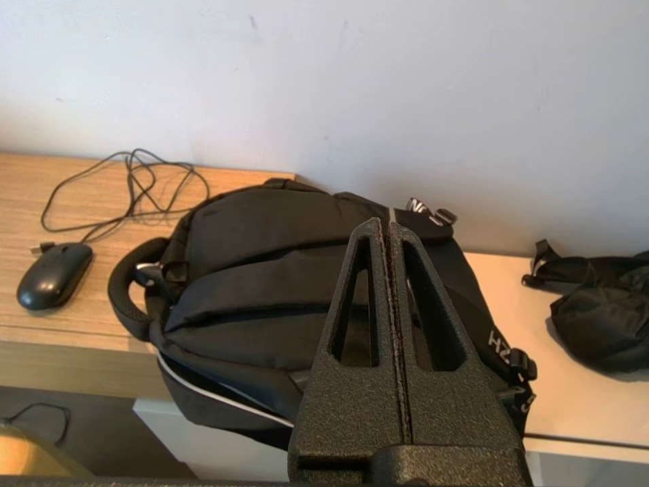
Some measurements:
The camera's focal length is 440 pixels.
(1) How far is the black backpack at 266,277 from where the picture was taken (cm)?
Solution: 46.6
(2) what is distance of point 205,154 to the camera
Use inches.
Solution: 31.2
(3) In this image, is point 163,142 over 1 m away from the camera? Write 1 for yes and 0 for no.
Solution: 0
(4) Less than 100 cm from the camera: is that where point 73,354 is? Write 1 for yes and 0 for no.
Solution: 1
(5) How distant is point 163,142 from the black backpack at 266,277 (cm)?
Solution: 44.3
